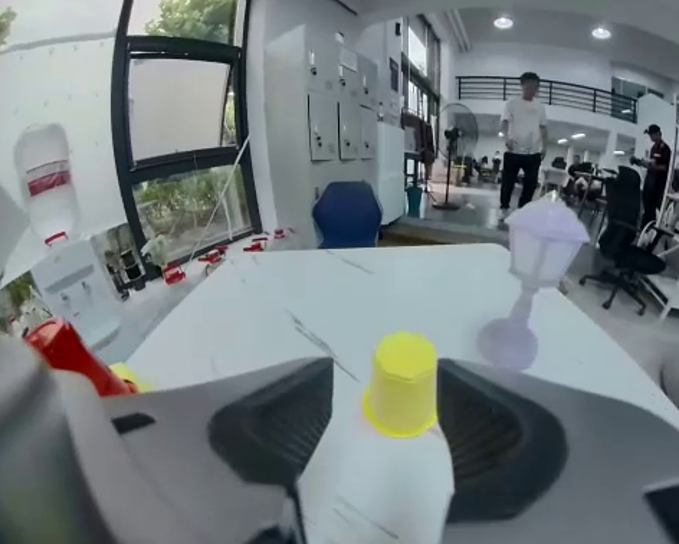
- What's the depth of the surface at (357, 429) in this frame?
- Roughly 179 millimeters from the viewpoint.
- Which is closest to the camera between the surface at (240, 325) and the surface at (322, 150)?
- Closer: the surface at (240, 325)
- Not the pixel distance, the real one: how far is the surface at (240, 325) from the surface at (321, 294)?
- 137 millimeters
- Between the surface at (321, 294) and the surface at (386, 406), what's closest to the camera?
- The surface at (386, 406).
